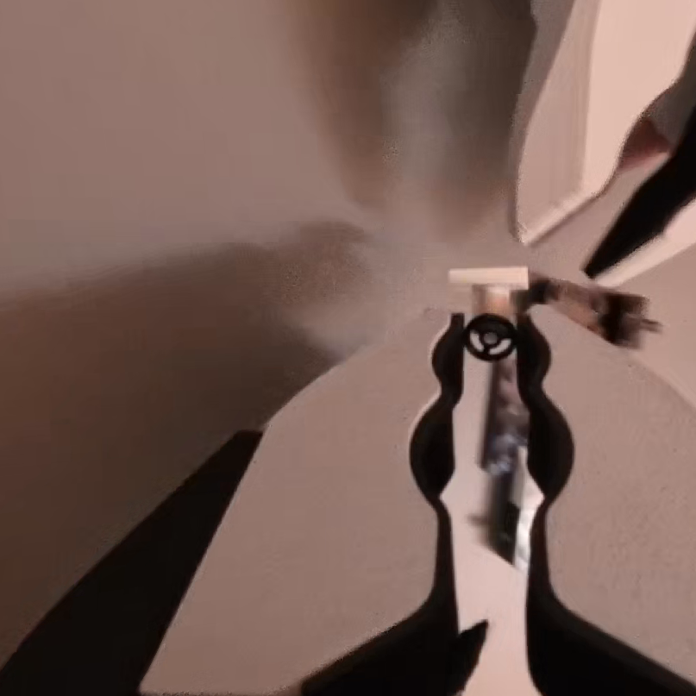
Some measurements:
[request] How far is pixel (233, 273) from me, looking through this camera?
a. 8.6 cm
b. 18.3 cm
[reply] b. 18.3 cm
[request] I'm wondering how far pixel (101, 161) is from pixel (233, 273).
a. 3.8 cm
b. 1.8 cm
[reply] a. 3.8 cm
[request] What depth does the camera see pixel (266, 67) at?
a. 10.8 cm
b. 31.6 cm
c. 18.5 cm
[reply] c. 18.5 cm
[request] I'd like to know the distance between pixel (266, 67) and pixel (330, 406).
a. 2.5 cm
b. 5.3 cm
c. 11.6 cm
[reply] c. 11.6 cm
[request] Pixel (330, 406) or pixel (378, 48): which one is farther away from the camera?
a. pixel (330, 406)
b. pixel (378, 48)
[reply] b. pixel (378, 48)
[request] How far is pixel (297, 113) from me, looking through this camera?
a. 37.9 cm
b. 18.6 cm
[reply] b. 18.6 cm
